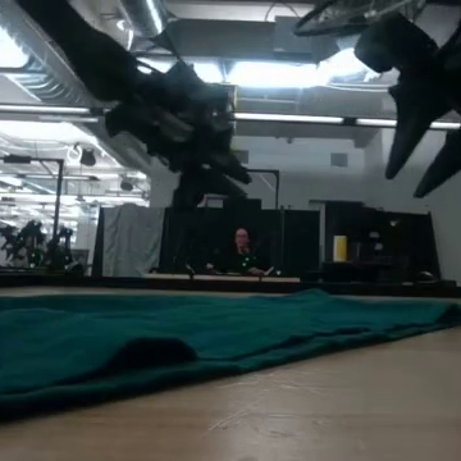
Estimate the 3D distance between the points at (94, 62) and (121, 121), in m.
0.080
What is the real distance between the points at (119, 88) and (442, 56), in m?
0.388
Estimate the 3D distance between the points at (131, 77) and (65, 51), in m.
0.087
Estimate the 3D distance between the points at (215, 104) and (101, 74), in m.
0.144
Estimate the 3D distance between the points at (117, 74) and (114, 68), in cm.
0.8
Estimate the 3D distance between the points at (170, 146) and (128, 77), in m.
0.103
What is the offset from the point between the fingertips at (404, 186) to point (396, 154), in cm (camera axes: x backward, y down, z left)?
1.2, -2.5, 1.0
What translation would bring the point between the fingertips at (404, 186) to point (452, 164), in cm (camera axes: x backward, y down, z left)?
1.6, -1.6, -3.4
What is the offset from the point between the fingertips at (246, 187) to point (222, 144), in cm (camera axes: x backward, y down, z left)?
-0.2, -5.6, 3.1
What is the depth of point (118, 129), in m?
0.577
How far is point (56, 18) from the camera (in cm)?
50.2
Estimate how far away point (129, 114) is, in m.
0.555
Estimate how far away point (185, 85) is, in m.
0.590
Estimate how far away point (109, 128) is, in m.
0.563
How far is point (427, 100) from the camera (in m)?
0.315
